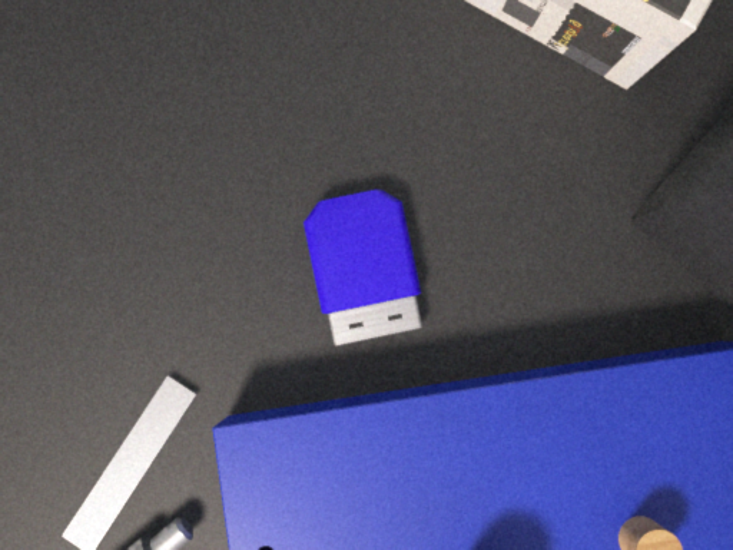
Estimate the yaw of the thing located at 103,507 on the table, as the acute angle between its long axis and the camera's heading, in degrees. 28°.
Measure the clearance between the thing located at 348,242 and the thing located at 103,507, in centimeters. 5.3 centimetres.
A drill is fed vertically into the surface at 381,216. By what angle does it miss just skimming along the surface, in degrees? 90°.
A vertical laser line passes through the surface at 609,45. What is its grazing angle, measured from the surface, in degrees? 0°.
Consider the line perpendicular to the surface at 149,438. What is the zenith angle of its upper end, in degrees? 0°.
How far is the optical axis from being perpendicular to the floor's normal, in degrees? 87°.
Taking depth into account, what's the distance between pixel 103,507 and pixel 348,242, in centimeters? 12.9 centimetres.
